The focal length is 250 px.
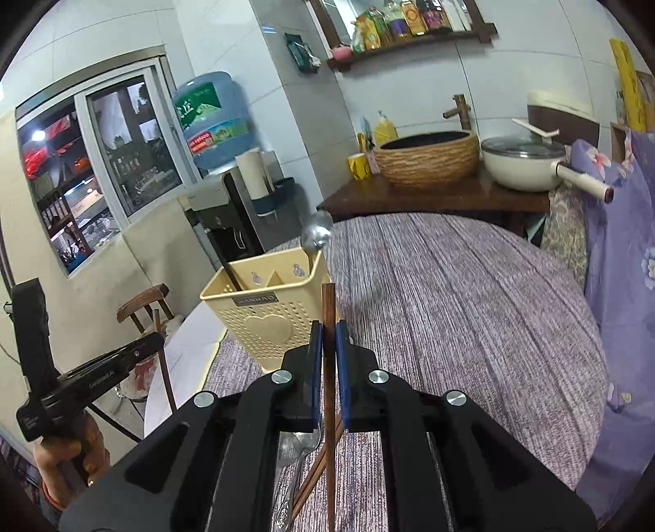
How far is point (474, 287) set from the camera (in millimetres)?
345

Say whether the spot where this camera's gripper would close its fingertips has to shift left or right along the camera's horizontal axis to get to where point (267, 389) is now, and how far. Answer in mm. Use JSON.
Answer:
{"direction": "left", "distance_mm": 20}

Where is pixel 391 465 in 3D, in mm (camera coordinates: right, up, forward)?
(14, -46, 42)

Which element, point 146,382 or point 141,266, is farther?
point 141,266

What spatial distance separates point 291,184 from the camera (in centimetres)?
91.2

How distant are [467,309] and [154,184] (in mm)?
1209

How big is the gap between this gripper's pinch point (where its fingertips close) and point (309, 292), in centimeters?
10.1

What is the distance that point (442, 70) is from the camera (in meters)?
0.720

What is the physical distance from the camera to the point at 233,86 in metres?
0.770

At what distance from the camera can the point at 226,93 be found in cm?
73.3

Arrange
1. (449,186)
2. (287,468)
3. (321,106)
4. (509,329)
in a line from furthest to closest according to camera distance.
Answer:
1. (321,106)
2. (449,186)
3. (509,329)
4. (287,468)

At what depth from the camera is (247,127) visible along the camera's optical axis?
880mm

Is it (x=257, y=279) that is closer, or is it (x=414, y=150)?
(x=257, y=279)

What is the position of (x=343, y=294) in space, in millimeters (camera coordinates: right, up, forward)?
(27, -52, 440)

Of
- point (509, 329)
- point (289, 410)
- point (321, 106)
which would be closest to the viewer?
point (289, 410)

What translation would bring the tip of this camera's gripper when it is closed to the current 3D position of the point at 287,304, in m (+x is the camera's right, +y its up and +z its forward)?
(-0.040, -0.003, 0.111)

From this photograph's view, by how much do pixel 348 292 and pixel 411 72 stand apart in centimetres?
98.4

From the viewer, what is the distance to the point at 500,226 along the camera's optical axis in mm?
616

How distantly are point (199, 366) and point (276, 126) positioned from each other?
85.8 cm

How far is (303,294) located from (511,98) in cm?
109.7

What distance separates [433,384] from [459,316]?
4.41 inches

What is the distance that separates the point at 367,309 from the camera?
387 millimetres

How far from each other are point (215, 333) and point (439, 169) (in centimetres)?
71.5

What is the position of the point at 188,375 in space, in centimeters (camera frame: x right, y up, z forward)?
(-25.0, -19.8, 36.7)

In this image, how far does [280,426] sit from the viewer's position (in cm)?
6.3

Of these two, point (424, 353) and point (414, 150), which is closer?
point (424, 353)

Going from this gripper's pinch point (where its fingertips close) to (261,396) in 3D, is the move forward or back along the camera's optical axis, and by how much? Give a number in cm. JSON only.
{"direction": "back", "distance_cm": 6.4}
